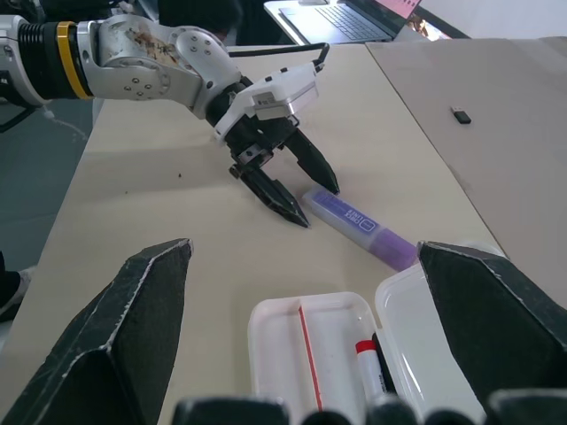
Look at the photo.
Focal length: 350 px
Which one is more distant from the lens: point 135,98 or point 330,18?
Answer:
point 330,18
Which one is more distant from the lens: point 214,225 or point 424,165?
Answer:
point 424,165
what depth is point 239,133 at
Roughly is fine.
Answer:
roughly 303 mm
